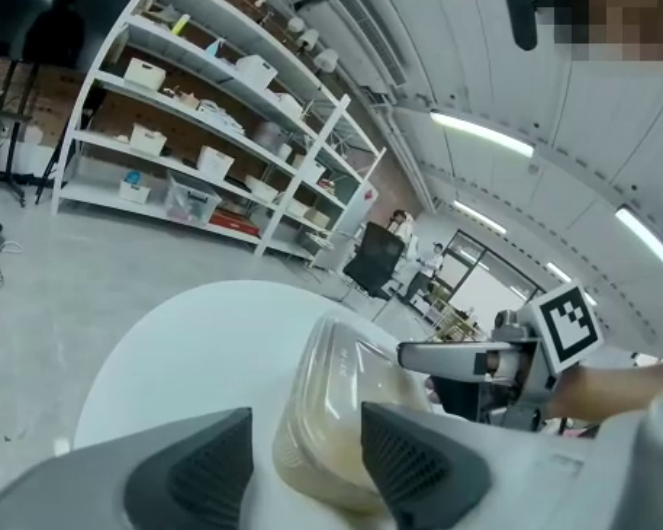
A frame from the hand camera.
farther from lens, the point at [141, 350] or the point at [337, 201]:
The point at [337, 201]
lens-to-point at [209, 206] distance:
1.66 meters
the point at [475, 231] camera distance:
5.26 meters
the point at [135, 205]–the point at [209, 206] distance:
0.61 meters
